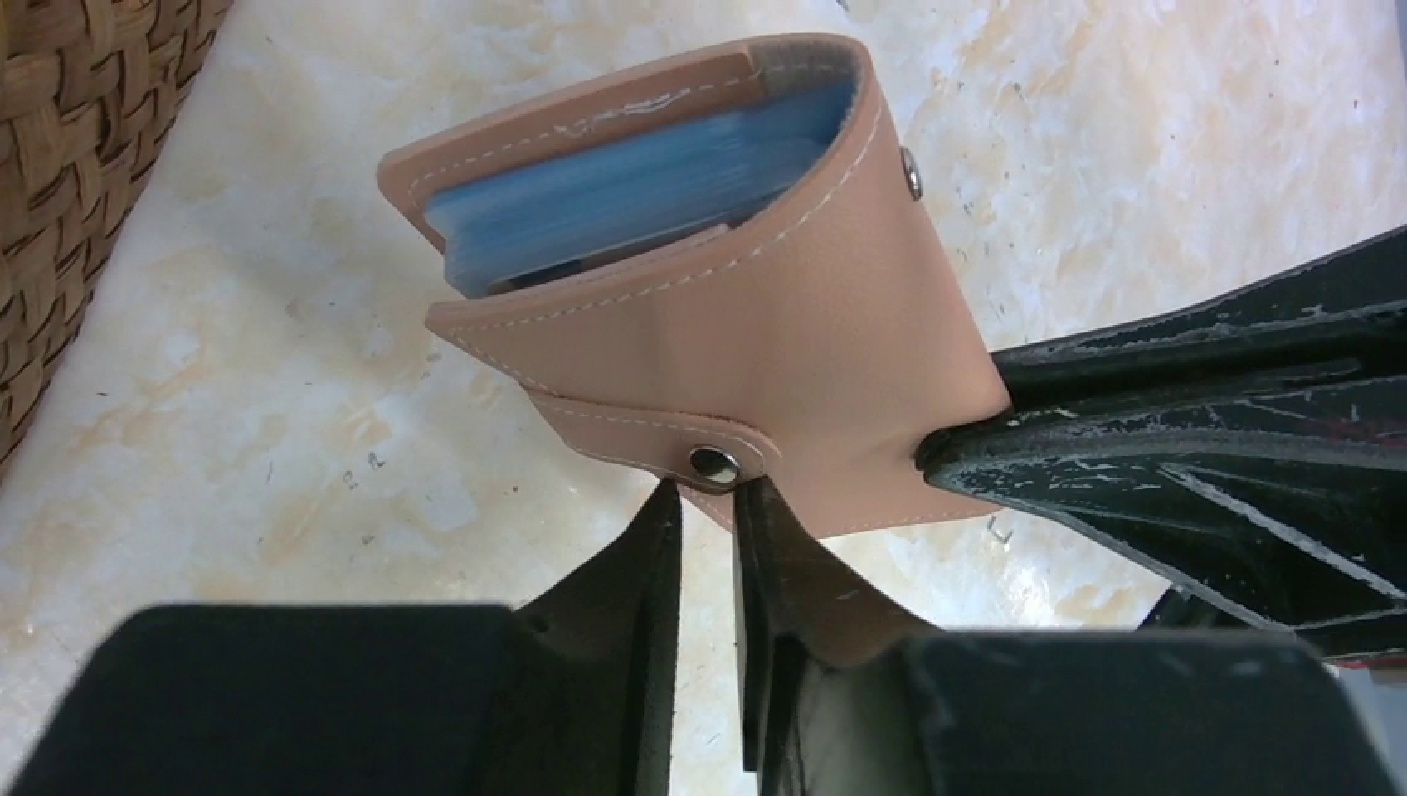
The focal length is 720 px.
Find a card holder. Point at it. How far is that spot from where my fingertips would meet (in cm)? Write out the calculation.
Where the fingertips would meet: pixel (715, 491), depth: about 14.9 cm
Card holder: pixel (754, 349), depth: about 10.7 cm
Forward = object depth - fingertip depth = 10.7 - 14.9 = -4.2 cm
Right of the fingertips: about 0.6 cm
Down from the fingertips: about -2.7 cm
Total distance = sqrt(forward^2 + right^2 + down^2) = sqrt((-4.2)^2 + 0.6^2 + (-2.7)^2) = 5.0 cm
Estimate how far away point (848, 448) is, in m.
0.129
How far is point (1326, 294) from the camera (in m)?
0.107
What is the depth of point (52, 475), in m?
0.143
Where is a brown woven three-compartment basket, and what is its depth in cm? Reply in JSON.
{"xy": [100, 57], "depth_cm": 10.3}
